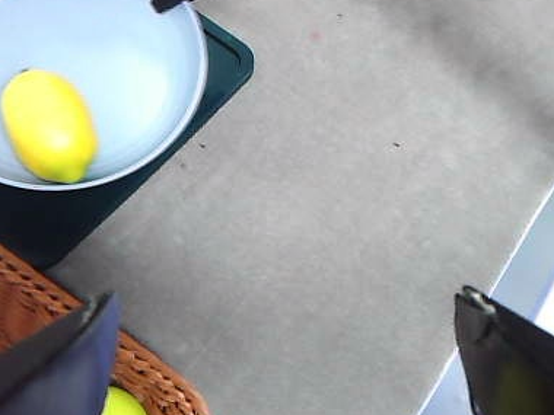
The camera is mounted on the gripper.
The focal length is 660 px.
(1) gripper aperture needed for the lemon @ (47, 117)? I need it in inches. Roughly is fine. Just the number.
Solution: 2
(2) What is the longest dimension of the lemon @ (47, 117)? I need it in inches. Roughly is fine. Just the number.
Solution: 3
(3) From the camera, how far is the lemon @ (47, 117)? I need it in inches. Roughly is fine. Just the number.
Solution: 18
